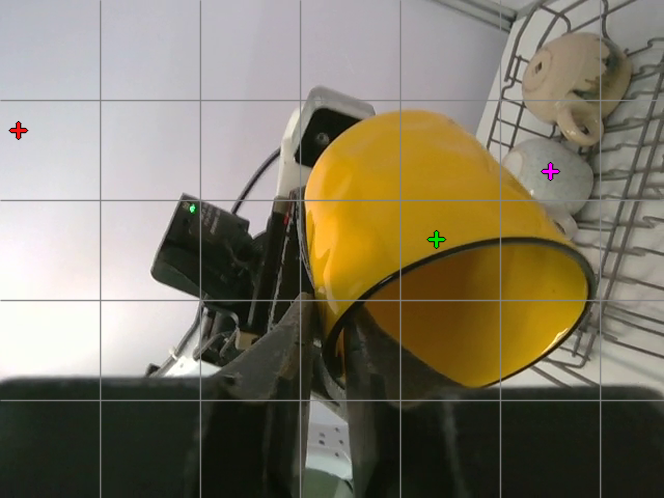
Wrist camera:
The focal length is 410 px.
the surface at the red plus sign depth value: 695 millimetres
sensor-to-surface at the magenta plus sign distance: 453 millimetres
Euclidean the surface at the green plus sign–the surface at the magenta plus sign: 413 millimetres
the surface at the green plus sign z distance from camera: 110 millimetres
